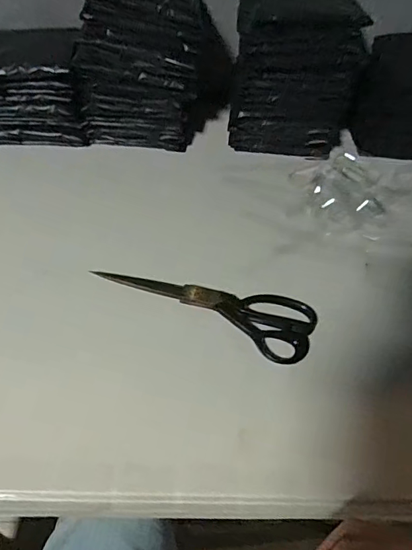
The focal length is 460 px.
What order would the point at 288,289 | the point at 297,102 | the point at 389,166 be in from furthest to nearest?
the point at 389,166 > the point at 297,102 > the point at 288,289

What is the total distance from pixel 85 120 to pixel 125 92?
0.070 meters

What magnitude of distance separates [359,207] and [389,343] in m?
0.204

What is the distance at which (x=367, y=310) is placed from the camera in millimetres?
528

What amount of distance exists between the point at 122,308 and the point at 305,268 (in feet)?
0.734

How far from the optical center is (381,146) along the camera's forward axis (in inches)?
26.80

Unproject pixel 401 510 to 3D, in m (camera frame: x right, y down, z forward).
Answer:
(0.176, 0.213, 0.407)

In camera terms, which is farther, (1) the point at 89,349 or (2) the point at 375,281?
(2) the point at 375,281

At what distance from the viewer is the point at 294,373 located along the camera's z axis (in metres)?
0.463

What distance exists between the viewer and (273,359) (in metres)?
0.469

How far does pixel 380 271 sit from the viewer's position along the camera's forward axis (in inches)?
22.25

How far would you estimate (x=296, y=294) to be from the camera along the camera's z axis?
1.739 ft

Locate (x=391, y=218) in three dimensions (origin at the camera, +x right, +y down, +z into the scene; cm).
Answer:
(24.8, -7.5, 61.8)

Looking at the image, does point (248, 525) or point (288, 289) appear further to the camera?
point (248, 525)

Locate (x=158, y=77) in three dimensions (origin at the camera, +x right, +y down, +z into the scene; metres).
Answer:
(-0.060, -0.247, 0.583)

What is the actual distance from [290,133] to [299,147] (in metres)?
0.026

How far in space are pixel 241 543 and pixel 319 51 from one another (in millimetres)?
863

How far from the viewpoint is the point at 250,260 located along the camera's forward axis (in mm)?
562

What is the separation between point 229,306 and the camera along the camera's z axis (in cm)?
50.0

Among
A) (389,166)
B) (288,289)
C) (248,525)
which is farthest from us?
(248,525)

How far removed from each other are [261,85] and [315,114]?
8.3 cm

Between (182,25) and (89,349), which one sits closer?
(89,349)

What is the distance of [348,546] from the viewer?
1.018 feet
